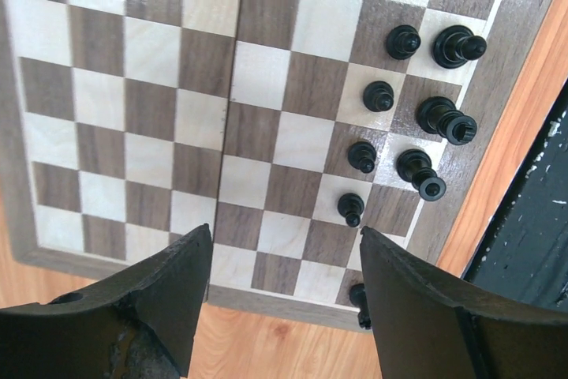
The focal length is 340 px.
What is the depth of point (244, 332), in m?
0.287
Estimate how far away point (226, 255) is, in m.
0.225
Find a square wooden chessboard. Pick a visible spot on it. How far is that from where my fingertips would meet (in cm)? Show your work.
Where the fingertips would meet: pixel (286, 232), depth ≈ 14.9 cm
Square wooden chessboard: pixel (191, 116), depth ≈ 19.0 cm
Forward = object depth - fingertip depth = 19.0 - 14.9 = 4.1 cm
Right of the fingertips ≈ -5.3 cm
Down from the fingertips ≈ -6.0 cm
Total distance = √(forward² + right² + down²) = √(4.1² + (-5.3)² + (-6.0)²) = 9.0 cm
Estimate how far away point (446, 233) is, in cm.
20.9
